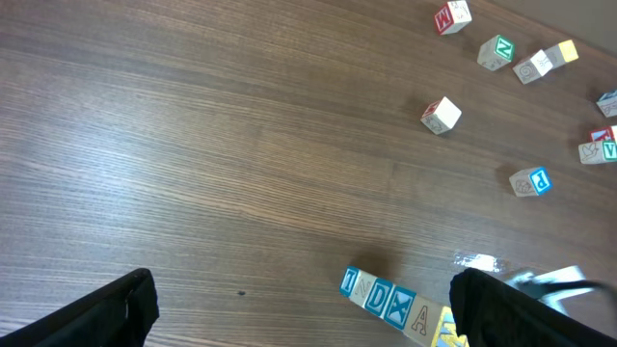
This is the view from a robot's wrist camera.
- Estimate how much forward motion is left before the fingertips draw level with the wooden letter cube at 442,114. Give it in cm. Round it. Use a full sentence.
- Along the gripper's pointing direction, the wooden letter cube at 442,114 lies ahead of the fingertips by 30 cm.
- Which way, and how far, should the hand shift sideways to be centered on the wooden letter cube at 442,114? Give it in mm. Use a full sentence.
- The left/right displacement of the wooden letter cube at 442,114 relative to the tool tip is 159 mm to the right.
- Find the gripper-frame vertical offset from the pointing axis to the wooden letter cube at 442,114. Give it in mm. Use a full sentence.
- In the tool frame, the vertical correction needed to align with the wooden letter cube at 442,114 is 27 mm down.
